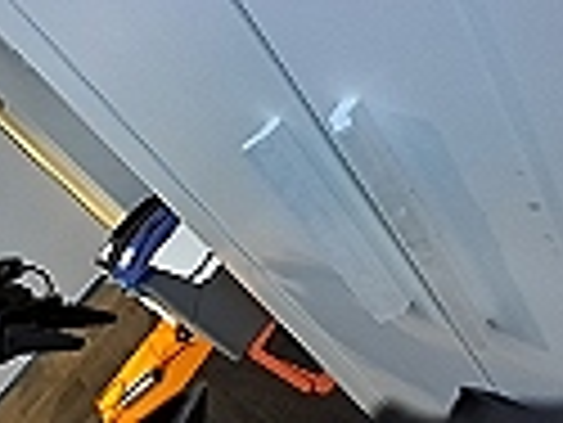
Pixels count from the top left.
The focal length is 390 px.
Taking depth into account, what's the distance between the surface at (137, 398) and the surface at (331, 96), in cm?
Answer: 198.9 centimeters
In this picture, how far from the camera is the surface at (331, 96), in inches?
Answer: 9.0 inches
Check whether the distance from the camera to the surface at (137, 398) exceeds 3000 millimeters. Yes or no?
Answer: no
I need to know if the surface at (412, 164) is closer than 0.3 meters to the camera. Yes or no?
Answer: yes
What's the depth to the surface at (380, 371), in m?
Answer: 0.566 meters
